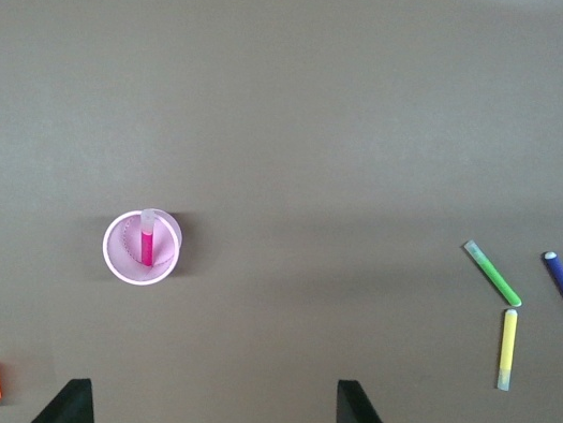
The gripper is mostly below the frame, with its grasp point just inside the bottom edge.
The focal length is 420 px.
After a 0.2 m push forward along its pointing axis, is the end effector still shy of the marker at (148, 247)?
Answer:
Yes
Describe the move, relative to the hand, that would put the fingertips at the cup at (122, 257). Round it.
Answer:
Left 0.15 m; up 0.02 m; forward 0.39 m
Find the left/right offset of the marker at (148, 247) relative to the tips of the gripper. Round it.
Answer:
Left 0.11 m
What's the gripper-frame vertical offset between the gripper's line and the marker at (148, 247)? Round it.
Answer:
Up 0.03 m
